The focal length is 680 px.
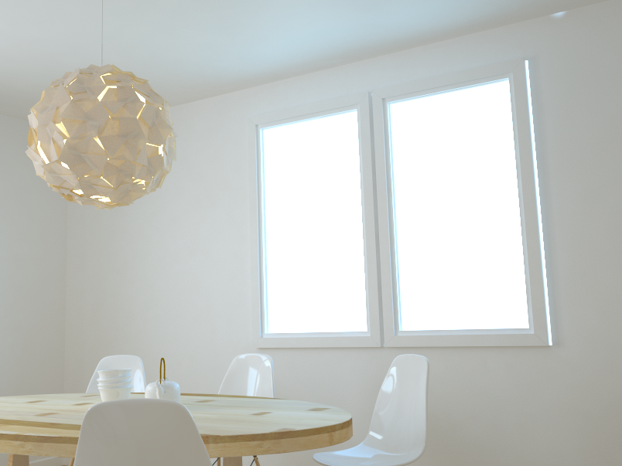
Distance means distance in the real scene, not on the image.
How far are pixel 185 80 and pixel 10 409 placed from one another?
2.45m

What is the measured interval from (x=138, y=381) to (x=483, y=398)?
197cm

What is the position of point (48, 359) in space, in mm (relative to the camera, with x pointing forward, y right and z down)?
(5372, -2062, 995)

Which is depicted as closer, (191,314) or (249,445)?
(249,445)

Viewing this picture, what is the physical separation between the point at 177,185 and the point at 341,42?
5.70 feet

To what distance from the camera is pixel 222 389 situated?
3.79 meters

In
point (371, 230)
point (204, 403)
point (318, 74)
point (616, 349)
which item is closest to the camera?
point (204, 403)

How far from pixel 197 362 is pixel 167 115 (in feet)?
7.52

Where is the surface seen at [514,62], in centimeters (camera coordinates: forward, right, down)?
(381, 114, -95)

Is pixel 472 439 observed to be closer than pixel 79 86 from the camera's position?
No

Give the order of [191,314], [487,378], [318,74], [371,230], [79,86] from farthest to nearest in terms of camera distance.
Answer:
[191,314]
[318,74]
[371,230]
[487,378]
[79,86]

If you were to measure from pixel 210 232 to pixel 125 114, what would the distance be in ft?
7.03

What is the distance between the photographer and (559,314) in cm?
363

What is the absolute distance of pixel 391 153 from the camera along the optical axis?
4.21 meters

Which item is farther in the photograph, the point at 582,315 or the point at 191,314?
the point at 191,314

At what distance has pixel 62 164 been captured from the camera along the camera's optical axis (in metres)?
2.80

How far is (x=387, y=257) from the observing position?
4101 millimetres

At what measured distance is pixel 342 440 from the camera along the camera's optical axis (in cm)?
236

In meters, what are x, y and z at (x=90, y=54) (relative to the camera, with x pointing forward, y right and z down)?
(4.09, -1.34, -1.08)

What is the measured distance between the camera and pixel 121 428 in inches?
67.0

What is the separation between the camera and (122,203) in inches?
119

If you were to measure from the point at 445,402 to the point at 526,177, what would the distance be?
1.33 meters

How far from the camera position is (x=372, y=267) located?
4.15 m
